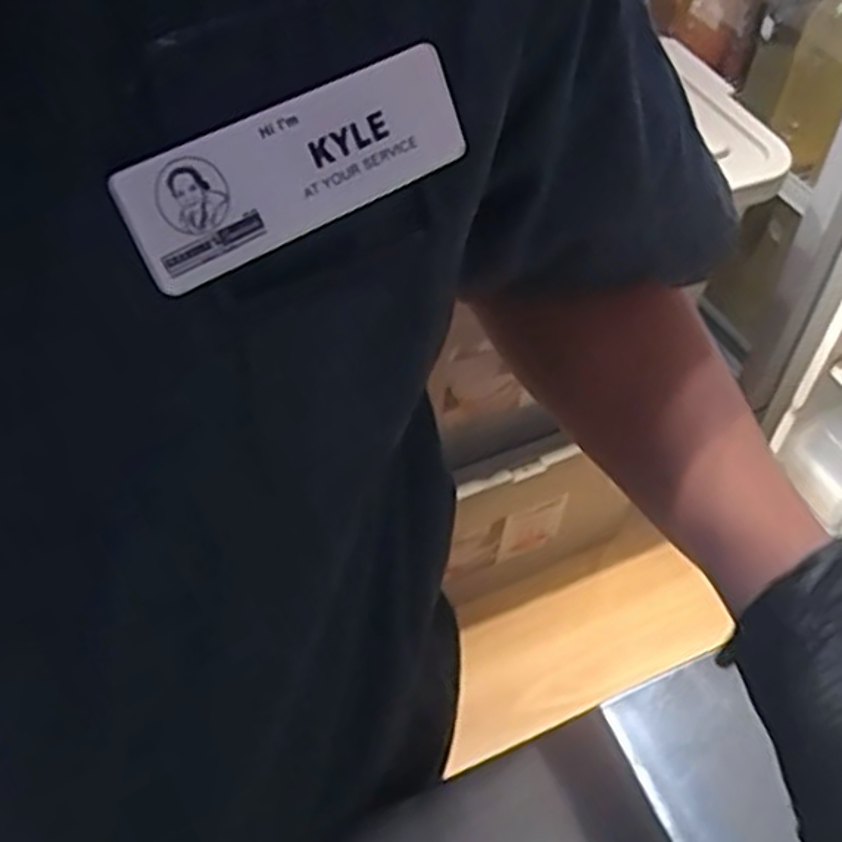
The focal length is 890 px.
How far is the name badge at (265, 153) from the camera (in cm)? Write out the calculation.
Edges: (132, 241), (451, 101)
Physical size: about 7.3 cm
Size in the image = sqrt((451 - 132)^2 + (241 - 101)^2) = 348 px
Depth = focal length * physical size / size in the image = 890 * 7.3 / 348 = 18.7 cm
